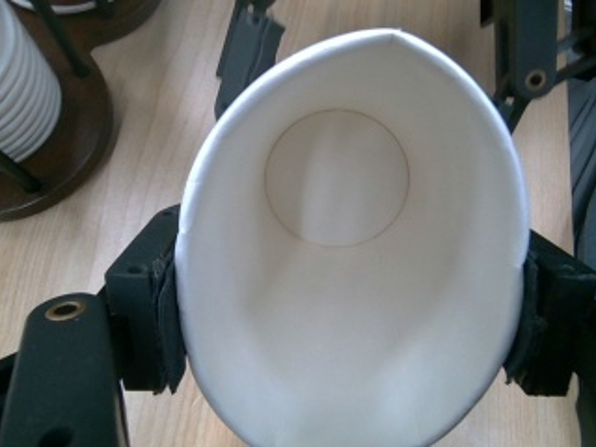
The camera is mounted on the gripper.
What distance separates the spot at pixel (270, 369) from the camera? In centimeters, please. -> About 8.8 cm.
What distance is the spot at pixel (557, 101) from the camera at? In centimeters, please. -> About 25.2 cm.
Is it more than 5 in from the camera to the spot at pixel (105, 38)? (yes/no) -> Yes.
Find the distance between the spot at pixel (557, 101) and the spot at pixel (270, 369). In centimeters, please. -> About 25.7 cm.
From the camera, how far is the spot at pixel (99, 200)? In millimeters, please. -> About 198 mm.
